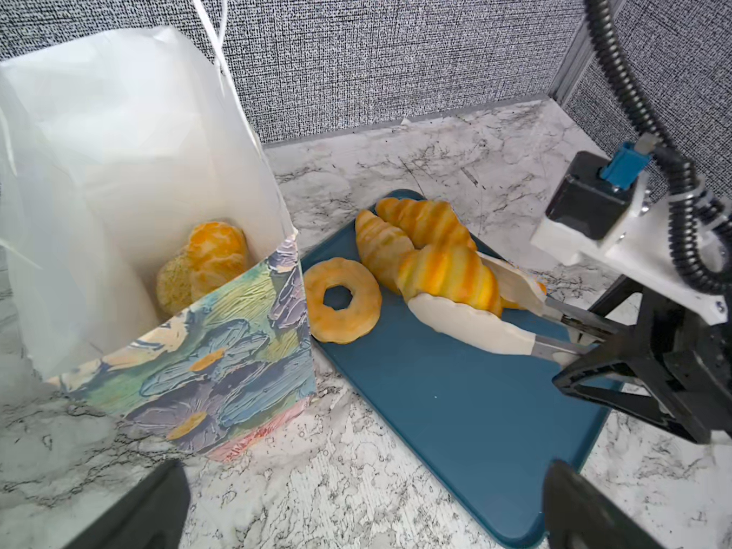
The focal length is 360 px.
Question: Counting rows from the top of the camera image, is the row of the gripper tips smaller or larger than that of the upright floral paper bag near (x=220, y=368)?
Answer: larger

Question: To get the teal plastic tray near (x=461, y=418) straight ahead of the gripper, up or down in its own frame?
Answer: down

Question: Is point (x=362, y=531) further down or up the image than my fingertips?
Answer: down

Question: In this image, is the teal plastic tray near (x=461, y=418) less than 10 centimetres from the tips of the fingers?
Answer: nope

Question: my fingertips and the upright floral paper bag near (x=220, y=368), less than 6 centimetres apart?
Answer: nope

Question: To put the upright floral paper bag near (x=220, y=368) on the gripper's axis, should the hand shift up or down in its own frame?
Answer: down

